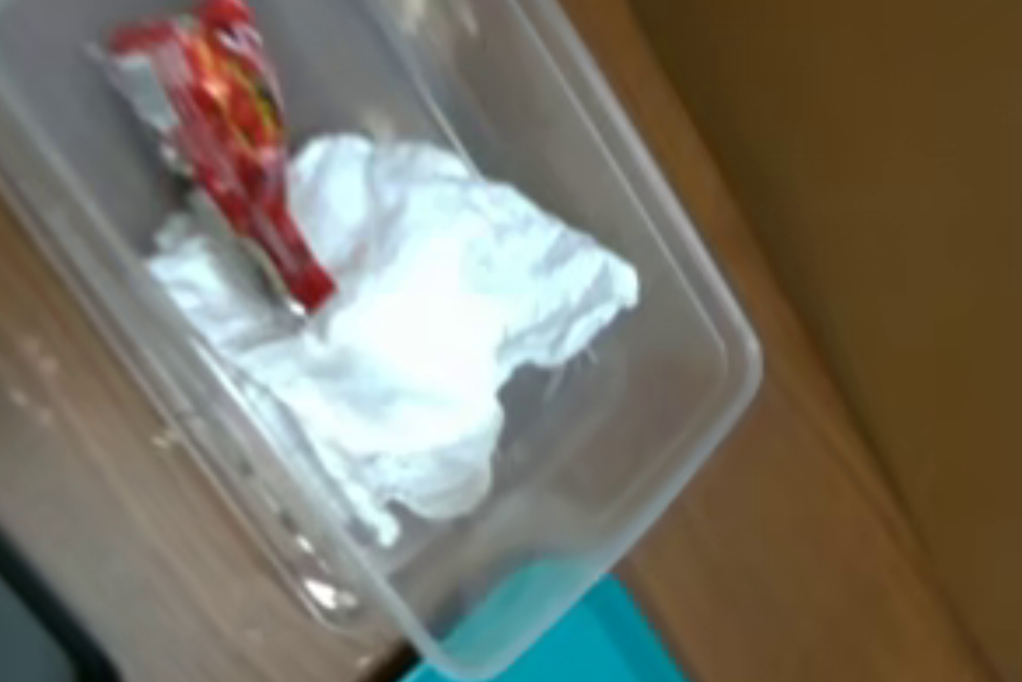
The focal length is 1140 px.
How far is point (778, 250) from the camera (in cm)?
61.3
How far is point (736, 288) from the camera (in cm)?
60.6
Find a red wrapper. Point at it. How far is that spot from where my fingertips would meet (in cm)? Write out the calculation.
Where the fingertips would meet: at (480, 658), depth ~ 9.5 cm
Red wrapper: at (187, 61), depth ~ 44.0 cm
Forward = object depth - fingertip depth = 44.0 - 9.5 = 34.5 cm
Right of the fingertips ~ -11.7 cm
Down from the fingertips ~ -10.9 cm
Straight-line distance = sqrt(forward**2 + right**2 + down**2) = sqrt(34.5**2 + (-11.7)**2 + (-10.9)**2) = 38.0 cm
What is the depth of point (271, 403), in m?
0.440
